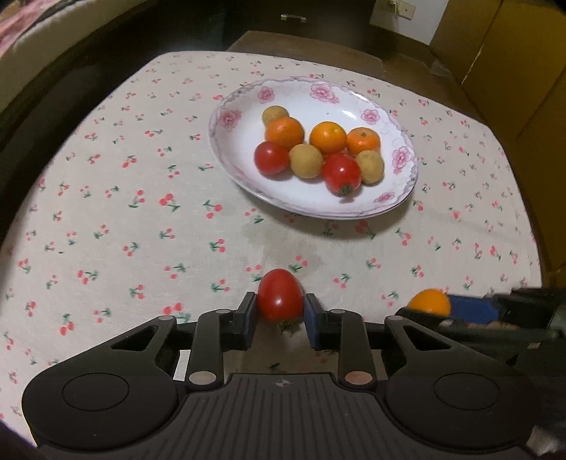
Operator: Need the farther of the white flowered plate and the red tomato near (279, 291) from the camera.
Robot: the white flowered plate
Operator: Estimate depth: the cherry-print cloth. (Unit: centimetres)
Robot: about 18.6 cm
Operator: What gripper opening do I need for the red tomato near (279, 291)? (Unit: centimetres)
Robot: about 2.6 cm
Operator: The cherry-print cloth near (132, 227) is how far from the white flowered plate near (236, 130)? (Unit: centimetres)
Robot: about 12.5 cm
